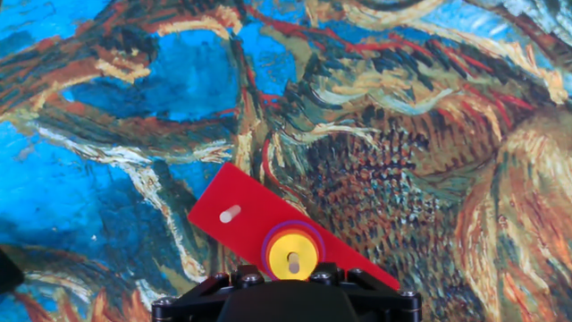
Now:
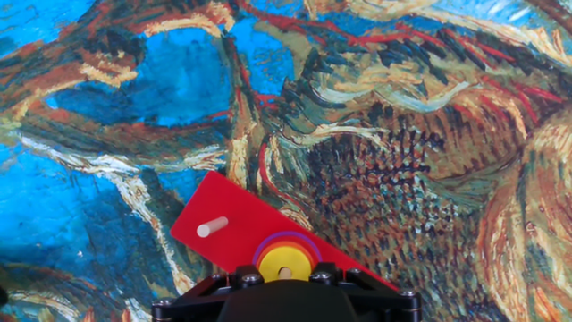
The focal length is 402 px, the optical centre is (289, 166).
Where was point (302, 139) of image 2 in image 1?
[302, 137]
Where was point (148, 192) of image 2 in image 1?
[159, 182]
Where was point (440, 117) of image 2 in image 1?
[425, 120]
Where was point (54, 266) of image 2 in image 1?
[69, 248]
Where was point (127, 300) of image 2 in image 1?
[137, 281]
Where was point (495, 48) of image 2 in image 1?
[476, 59]
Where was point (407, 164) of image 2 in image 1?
[395, 161]
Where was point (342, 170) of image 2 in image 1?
[337, 165]
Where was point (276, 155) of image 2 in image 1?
[278, 150]
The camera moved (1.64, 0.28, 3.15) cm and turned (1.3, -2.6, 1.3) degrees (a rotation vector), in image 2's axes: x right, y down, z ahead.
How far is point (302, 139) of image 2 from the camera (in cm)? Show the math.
Same point in image 1: (302, 137)
Lens distortion: small
Without the rotation = (302, 137) rotated by (-1.3, 2.6, -1.3) degrees = (320, 146)
Disparity in x = 320 - 302 = 18 px
Pixels from centre = 320 - 289 = 31 px
Depth = (focal length * move right - pixels from centre * move ahead) / disparity = (402 * 1.64 - 31 * 3.15) / 18 = (659.28 - 97.65) / 18 = 561.63 / 18 = 31.2 cm
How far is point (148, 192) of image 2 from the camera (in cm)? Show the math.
Same point in image 1: (159, 182)
Lens distortion: small
Without the rotation = (159, 182) rotated by (-1.3, 2.6, -1.3) degrees = (179, 194)
Disparity in x = 179 - 148 = 31 px
Pixels from centre = 179 - 289 = -110 px
Depth = (focal length * move right - pixels from centre * move ahead) / disparity = (402 * 1.64 - (-110) * 3.15) / 31 = (659.28 - (-346.5)) / 31 = 1005.78 / 31 = 32.4 cm
